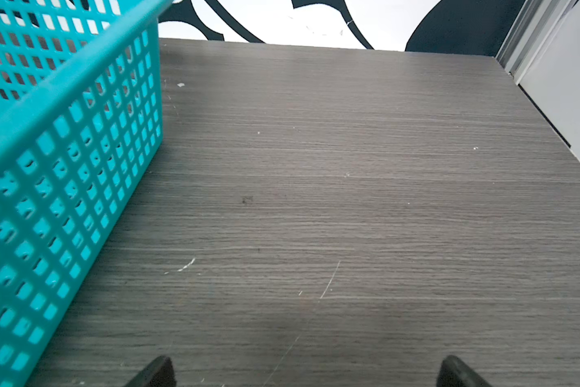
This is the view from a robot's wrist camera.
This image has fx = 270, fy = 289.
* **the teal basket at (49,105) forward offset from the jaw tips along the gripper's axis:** 1.7 in
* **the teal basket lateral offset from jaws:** Left 3.9 in
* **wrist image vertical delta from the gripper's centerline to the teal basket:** Up 3.0 in
